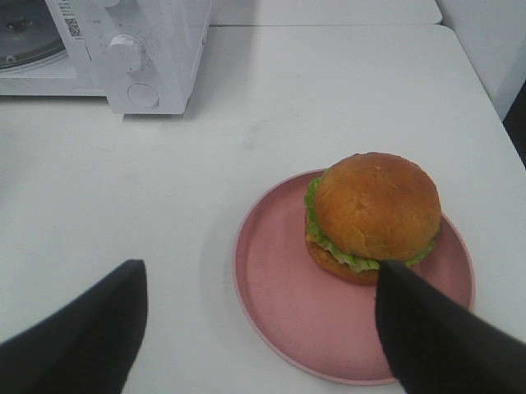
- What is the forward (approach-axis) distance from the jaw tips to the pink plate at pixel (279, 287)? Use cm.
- 21.4 cm
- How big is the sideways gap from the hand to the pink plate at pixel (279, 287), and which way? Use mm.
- 20 mm to the right
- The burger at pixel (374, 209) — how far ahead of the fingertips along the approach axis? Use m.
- 0.175 m
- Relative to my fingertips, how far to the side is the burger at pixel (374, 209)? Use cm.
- 8.6 cm to the right
